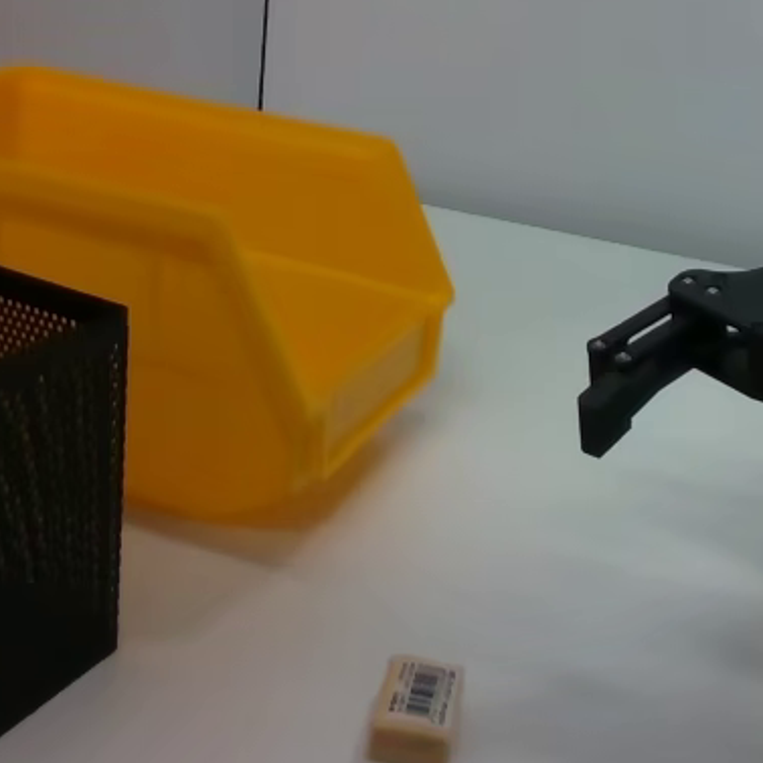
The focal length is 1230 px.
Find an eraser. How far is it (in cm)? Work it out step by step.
Pixel: (415, 707)
Endpoints: (375, 706), (457, 721)
Size in the image = √((457 − 375)² + (721 − 706)²) = 83 px
Physical size ≈ 2.3 cm
Depth = focal length × physical size ÷ size in the image = 1230 × 2.3 ÷ 83 = 34.1 cm
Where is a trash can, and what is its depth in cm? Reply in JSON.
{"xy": [150, 296], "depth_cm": 41.1}
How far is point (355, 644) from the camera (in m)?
0.389
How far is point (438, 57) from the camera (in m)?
0.878
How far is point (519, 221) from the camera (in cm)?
90.2
